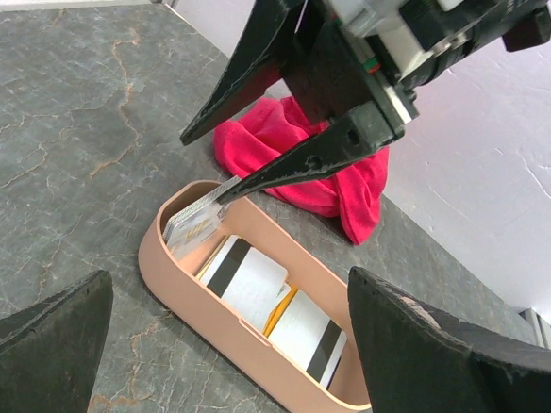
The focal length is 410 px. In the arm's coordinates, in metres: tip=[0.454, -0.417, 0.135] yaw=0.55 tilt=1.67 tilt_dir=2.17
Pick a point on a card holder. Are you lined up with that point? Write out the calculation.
Card holder: pixel (320, 405)
Where the gripper would land, going straight down: (125, 399)
Error right in the image ≈ 0.113 m
Error up in the image ≈ 0.008 m
Image right, in the arm's axes = (cos(yaw), sin(yaw)) = (cos(0.55), sin(0.55)) = (0.853, 0.523)
Image up, in the arm's axes = (-sin(yaw), cos(yaw)) = (-0.523, 0.853)
Move = error right × image right + error up × image up = 0.113 × (0.853, 0.523) + 0.008 × (-0.523, 0.853) = (0.092, 0.066) m
Target = tip + move = (0.454, -0.417) + (0.092, 0.066) = (0.546, -0.351) m
Distance to move = √(0.092² + 0.066²) = 0.113 m
Lined up (within 0.02 m)? 0.113 ≥ 0.02, so no
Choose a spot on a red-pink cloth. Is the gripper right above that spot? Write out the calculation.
Red-pink cloth: pixel (253, 139)
Where the gripper would land, going straight down: (125, 399)
Error right in the image ≈ 0.067 m
Error up in the image ≈ 0.250 m
Image right, in the arm's axes = (cos(yaw), sin(yaw)) = (cos(0.55), sin(0.55)) = (0.853, 0.523)
Image up, in the arm's axes = (-sin(yaw), cos(yaw)) = (-0.523, 0.853)
Move = error right × image right + error up × image up = 0.067 × (0.853, 0.523) + 0.250 × (-0.523, 0.853) = (-0.074, 0.248) m
Target = tip + move = (0.454, -0.417) + (-0.074, 0.248) = (0.380, -0.169) m
Distance to move = √((-0.074)² + 0.248²) = 0.259 m
Lined up (within 0.02 m)? 0.259 ≥ 0.02, so no
